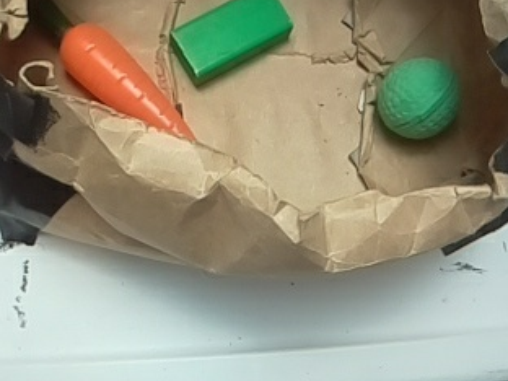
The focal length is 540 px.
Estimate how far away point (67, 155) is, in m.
0.189
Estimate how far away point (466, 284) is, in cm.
29.3
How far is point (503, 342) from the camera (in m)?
0.290
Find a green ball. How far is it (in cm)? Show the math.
Location: (419, 100)
Edges: (378, 99), (459, 99)
Size in pixels = 459 - 378 = 81 px
Actual size ≈ 4.0 cm
Depth = focal length × actual size / size in pixels = 540 × 4.0 / 81 = 26.7 cm
